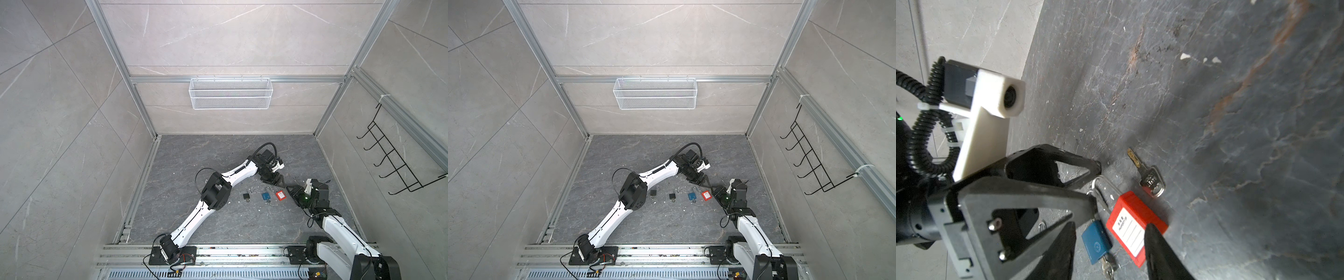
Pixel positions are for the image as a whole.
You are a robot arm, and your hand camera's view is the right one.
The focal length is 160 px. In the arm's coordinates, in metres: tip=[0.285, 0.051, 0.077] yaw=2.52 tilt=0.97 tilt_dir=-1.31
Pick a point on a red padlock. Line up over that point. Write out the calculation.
Red padlock: pixel (1135, 223)
Going straight down, the gripper lands at: (1108, 229)
Gap right in the image ~ -0.016 m (as if seen from straight overhead; perspective puts the point's pixel right of the landing spot)
Gap up in the image ~ -0.014 m (as if seen from straight overhead; perspective puts the point's pixel above the landing spot)
Image right, in the arm's axes = (cos(yaw), sin(yaw)) = (cos(2.52), sin(2.52)) = (-0.813, 0.582)
Image up, in the arm's axes = (-sin(yaw), cos(yaw)) = (-0.582, -0.813)
Move = gap right * image right + gap up * image up = -0.016 * (-0.813, 0.582) + (-0.014) * (-0.582, -0.813) = (0.021, 0.002) m
New position = tip + move = (0.285, 0.051) + (0.021, 0.002) = (0.306, 0.053) m
Length of the move = sqrt(0.021**2 + 0.002**2) = 0.021 m
Lined up before the move (within 0.02 m)? 0.021 >= 0.02, so no
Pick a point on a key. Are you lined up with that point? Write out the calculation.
Key: pixel (1148, 174)
Going straight down, the gripper lands at: (1108, 229)
Gap right in the image ~ -0.015 m (as if seen from straight overhead; perspective puts the point's pixel right of the landing spot)
Gap up in the image ~ 0.023 m
Image right, in the arm's axes = (cos(yaw), sin(yaw)) = (cos(2.52), sin(2.52)) = (-0.813, 0.582)
Image up, in the arm's axes = (-sin(yaw), cos(yaw)) = (-0.582, -0.813)
Move = gap right * image right + gap up * image up = -0.015 * (-0.813, 0.582) + 0.023 * (-0.582, -0.813) = (-0.001, -0.027) m
New position = tip + move = (0.285, 0.051) + (-0.001, -0.027) = (0.284, 0.024) m
Length of the move = sqrt((-0.001)**2 + (-0.027)**2) = 0.027 m
Lined up (within 0.02 m)? 0.027 >= 0.02, so no
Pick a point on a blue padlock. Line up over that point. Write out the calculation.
Blue padlock: pixel (1096, 239)
Going straight down, the gripper lands at: (1108, 229)
Gap right in the image ~ -0.082 m
Gap up in the image ~ -0.052 m
Image right, in the arm's axes = (cos(yaw), sin(yaw)) = (cos(2.52), sin(2.52)) = (-0.813, 0.582)
Image up, in the arm's axes = (-sin(yaw), cos(yaw)) = (-0.582, -0.813)
Move = gap right * image right + gap up * image up = -0.082 * (-0.813, 0.582) + (-0.052) * (-0.582, -0.813) = (0.097, -0.005) m
New position = tip + move = (0.285, 0.051) + (0.097, -0.005) = (0.382, 0.046) m
Length of the move = sqrt(0.097**2 + (-0.005)**2) = 0.097 m
Lined up before the move (within 0.02 m)? 0.097 >= 0.02, so no
